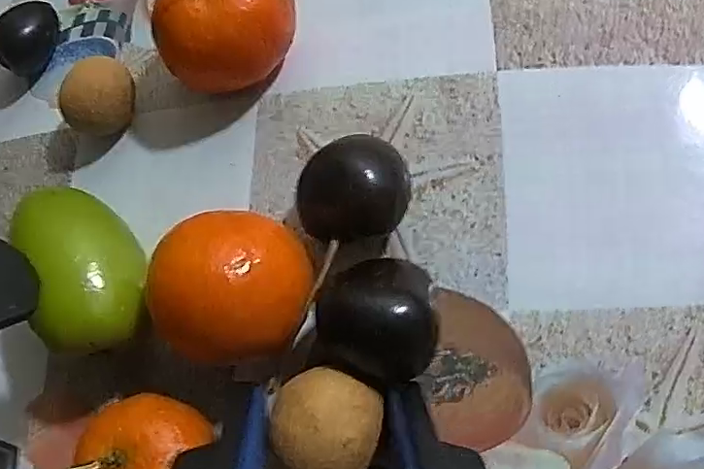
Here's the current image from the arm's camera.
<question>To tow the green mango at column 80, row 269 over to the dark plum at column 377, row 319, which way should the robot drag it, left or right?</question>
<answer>right</answer>
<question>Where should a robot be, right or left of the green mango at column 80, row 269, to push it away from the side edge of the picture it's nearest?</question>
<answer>left</answer>
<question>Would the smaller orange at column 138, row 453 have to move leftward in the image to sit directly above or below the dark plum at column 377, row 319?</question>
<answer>no</answer>
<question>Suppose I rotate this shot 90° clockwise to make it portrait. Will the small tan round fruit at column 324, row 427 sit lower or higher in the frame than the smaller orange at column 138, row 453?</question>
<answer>lower</answer>
